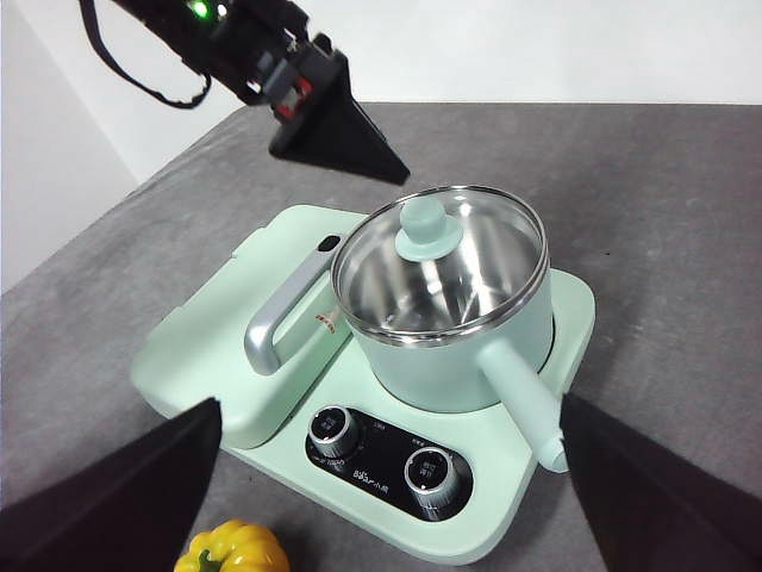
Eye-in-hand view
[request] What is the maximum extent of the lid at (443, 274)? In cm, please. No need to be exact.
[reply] Around 15 cm long.
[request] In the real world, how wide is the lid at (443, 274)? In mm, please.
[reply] Around 102 mm across.
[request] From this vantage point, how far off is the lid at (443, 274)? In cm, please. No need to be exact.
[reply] Maybe 36 cm.
